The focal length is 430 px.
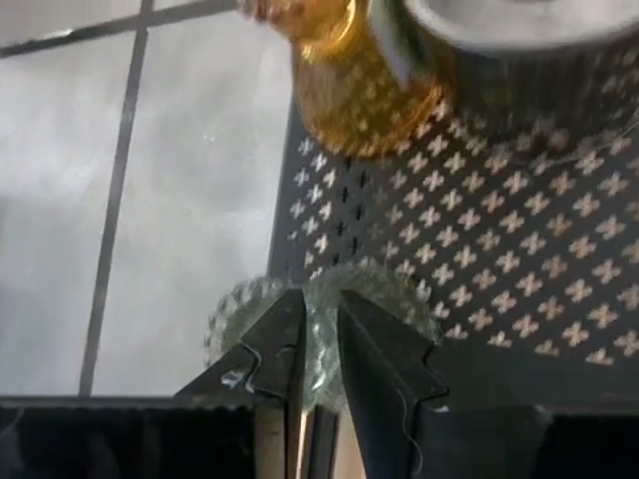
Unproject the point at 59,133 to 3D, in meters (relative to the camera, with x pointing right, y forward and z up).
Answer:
(-1.129, 1.773, 0.459)

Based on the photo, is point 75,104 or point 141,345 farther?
point 75,104

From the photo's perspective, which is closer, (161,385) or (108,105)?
(161,385)

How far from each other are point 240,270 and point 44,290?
962 millimetres

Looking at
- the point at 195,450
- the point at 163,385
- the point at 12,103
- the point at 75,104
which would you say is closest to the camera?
the point at 195,450

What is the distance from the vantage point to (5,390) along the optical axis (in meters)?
1.755

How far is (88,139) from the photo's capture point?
1.701 m

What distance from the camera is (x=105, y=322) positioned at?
1.586m

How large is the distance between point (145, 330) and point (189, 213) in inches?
18.02

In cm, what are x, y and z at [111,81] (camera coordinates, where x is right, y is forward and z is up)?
(-84.6, 167.9, 64.0)

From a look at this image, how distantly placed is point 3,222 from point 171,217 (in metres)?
0.995

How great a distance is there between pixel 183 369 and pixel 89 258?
0.610m

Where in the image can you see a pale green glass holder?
[318,331]

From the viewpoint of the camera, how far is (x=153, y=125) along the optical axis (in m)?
1.586

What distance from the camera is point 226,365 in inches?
2.63

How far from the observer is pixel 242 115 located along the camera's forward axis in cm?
144.0

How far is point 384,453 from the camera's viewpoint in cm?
7.3

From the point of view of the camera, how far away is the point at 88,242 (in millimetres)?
1648
